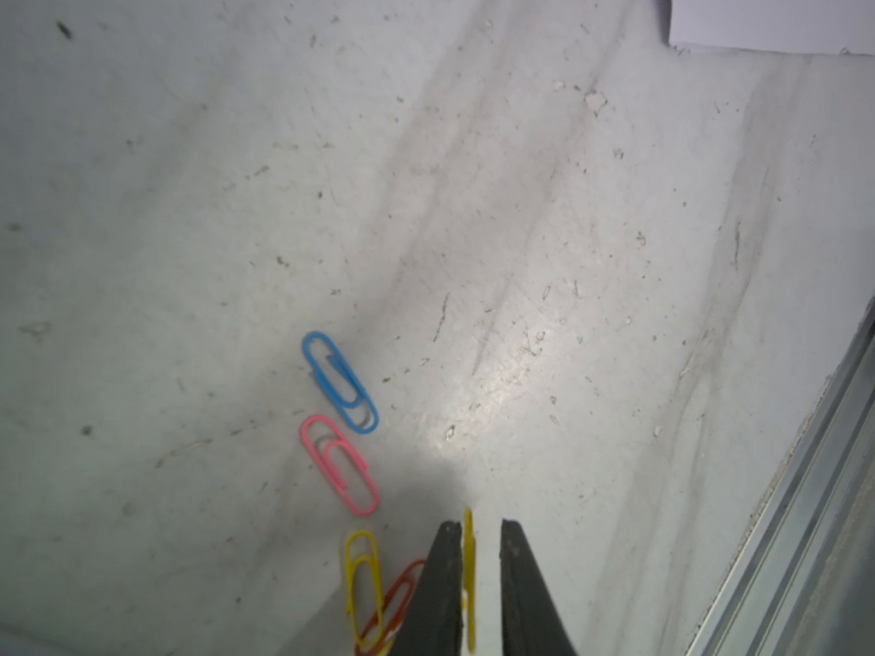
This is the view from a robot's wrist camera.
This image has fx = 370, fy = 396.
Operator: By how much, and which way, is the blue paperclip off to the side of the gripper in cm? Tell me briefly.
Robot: Maybe 3.5 centimetres left.
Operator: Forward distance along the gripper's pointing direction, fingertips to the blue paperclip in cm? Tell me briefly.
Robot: 1.8 centimetres along the approach axis.
